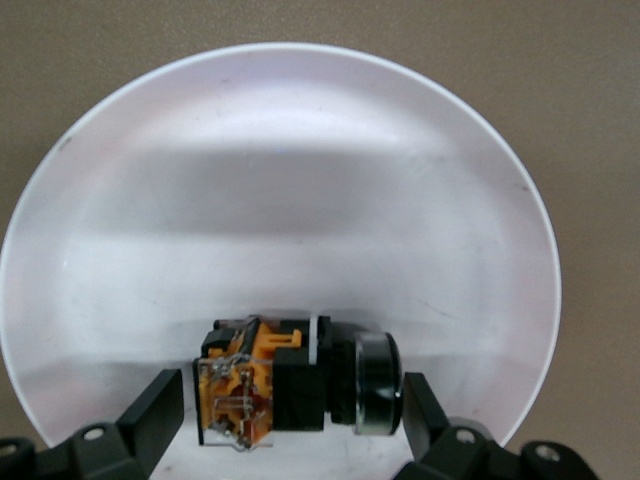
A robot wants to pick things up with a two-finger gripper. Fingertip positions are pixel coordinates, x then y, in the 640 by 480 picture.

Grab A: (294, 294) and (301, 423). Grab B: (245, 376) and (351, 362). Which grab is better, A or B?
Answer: A

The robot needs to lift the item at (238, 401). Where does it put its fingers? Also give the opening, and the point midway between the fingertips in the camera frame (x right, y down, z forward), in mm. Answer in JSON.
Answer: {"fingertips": [[175, 355], [410, 382]], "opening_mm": 87, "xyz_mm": [-9, 47, 142]}

